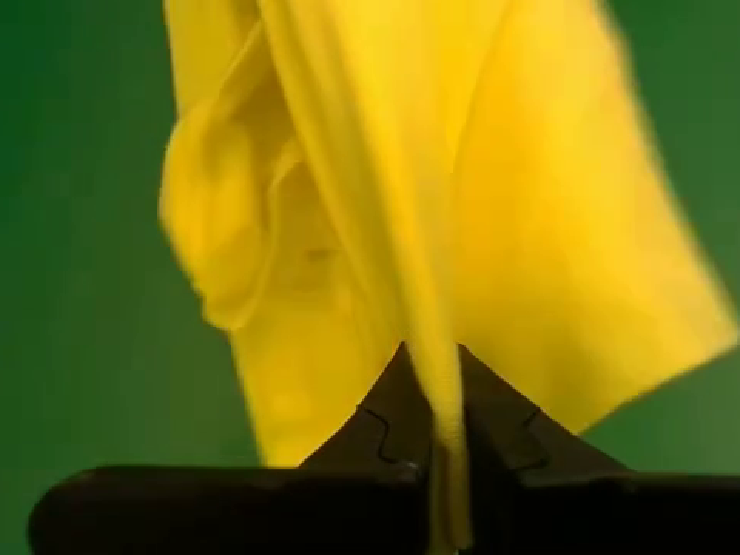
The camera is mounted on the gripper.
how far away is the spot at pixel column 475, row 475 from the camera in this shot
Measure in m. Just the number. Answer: 0.071
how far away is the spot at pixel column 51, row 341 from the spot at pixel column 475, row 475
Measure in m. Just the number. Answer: 0.183
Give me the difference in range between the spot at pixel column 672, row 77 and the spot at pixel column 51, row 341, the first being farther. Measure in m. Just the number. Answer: 0.056
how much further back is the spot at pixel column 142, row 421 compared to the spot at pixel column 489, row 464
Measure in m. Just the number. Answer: 0.123
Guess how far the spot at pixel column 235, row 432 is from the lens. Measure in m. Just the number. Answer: 0.189
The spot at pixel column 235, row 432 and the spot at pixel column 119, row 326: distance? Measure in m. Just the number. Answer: 0.062
